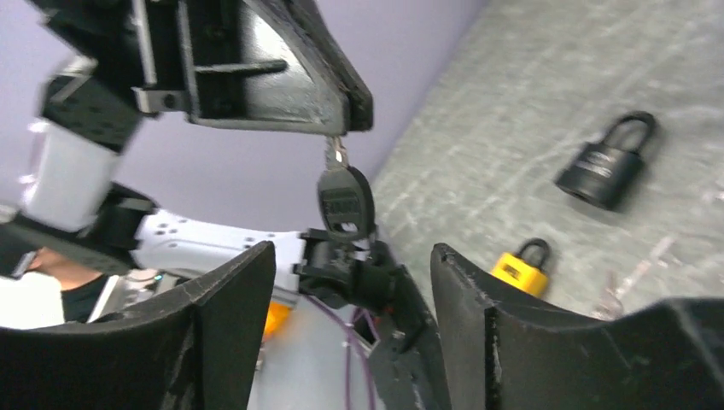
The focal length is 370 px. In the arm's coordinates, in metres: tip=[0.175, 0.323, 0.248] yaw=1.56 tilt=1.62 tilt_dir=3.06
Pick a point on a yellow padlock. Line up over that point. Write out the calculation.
Yellow padlock: pixel (519, 272)
Going straight down, the gripper lands at: (653, 377)
Gap right in the image ≈ -0.053 m
Gap up in the image ≈ 0.103 m
Image right, in the arm's axes = (cos(yaw), sin(yaw)) = (cos(1.56), sin(1.56)) = (0.011, 1.000)
Image up, in the arm's axes = (-sin(yaw), cos(yaw)) = (-1.000, 0.011)
Move = gap right · image right + gap up · image up = -0.053 · (0.011, 1.000) + 0.103 · (-1.000, 0.011) = (-0.104, -0.052) m
Goal = tip + move = (0.175, 0.323) + (-0.104, -0.052) = (0.071, 0.271) m
Distance to move = √((-0.104)² + (-0.052)²) = 0.116 m
Lined up before moving (within 0.02 m)? 0.116 ≥ 0.02, so no
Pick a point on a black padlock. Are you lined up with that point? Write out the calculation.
Black padlock: pixel (597, 177)
Going straight down, the gripper lands at: (653, 377)
Gap right in the image ≈ 0.044 m, after correcting for the viewing angle (in raw pixels, the point is left of the landing spot)
Gap up in the image ≈ 0.143 m
Image right, in the arm's axes = (cos(yaw), sin(yaw)) = (cos(1.56), sin(1.56)) = (0.011, 1.000)
Image up, in the arm's axes = (-sin(yaw), cos(yaw)) = (-1.000, 0.011)
Move = gap right · image right + gap up · image up = 0.044 · (0.011, 1.000) + 0.143 · (-1.000, 0.011) = (-0.143, 0.046) m
Goal = tip + move = (0.175, 0.323) + (-0.143, 0.046) = (0.032, 0.369) m
Distance to move = √((-0.143)² + 0.046²) = 0.150 m
Lined up (within 0.02 m)? 0.150 ≥ 0.02, so no
